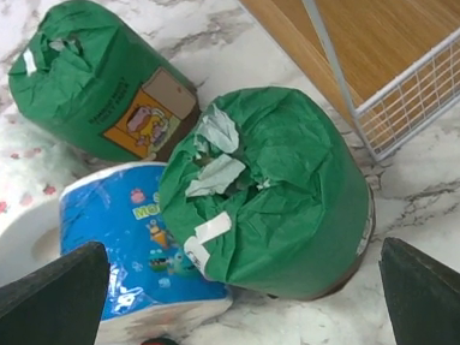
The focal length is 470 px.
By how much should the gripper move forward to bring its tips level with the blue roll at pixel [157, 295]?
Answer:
5.4 cm
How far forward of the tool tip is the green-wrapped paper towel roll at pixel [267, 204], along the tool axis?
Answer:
6.5 cm
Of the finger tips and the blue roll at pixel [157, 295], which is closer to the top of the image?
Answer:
the finger tips
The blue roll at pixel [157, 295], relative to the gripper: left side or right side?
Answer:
left
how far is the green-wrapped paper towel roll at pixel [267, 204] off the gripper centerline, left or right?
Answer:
right: 0.9 cm
